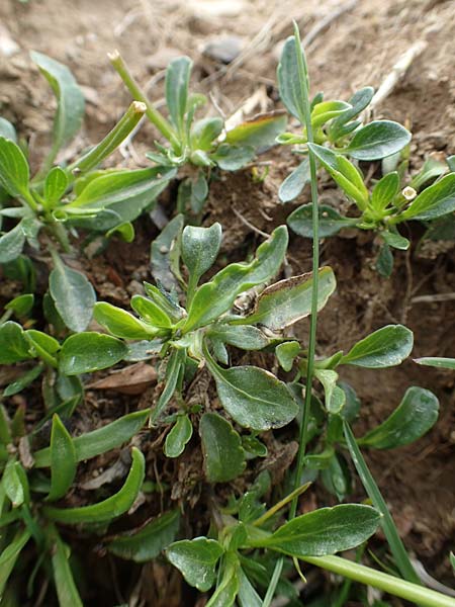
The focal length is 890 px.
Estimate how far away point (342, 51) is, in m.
0.28
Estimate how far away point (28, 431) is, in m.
0.24
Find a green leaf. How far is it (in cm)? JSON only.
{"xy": [381, 509], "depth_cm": 22.4}
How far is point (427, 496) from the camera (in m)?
0.25
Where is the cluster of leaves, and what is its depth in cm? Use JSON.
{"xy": [199, 133], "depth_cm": 24.9}
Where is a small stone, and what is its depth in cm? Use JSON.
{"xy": [223, 49], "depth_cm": 30.0}
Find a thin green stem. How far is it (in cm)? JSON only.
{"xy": [314, 265], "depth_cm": 21.9}
